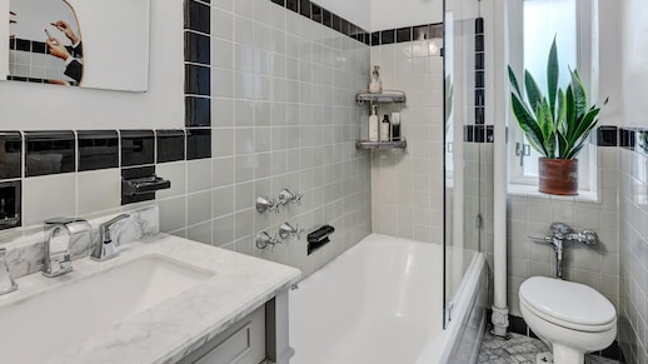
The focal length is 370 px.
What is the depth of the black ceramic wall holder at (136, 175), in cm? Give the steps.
Opposite edges: (138, 166), (138, 202)
True size ≈ 11.0 cm
Apparent size = 202 - 166 = 36 px
Depth = focal length * true size / apparent size = 370 * 11.0 / 36 = 113.1 cm
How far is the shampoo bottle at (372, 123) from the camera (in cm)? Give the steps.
Opposite edges: (373, 104), (373, 141)
True size ≈ 24.4 cm
Apparent size = 141 - 104 = 37 px
Depth = focal length * true size / apparent size = 370 * 24.4 / 37 = 244.0 cm
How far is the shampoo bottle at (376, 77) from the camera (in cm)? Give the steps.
Opposite edges: (375, 65), (375, 93)
True size ≈ 18.7 cm
Apparent size = 93 - 65 = 28 px
Depth = focal length * true size / apparent size = 370 * 18.7 / 28 = 247.1 cm
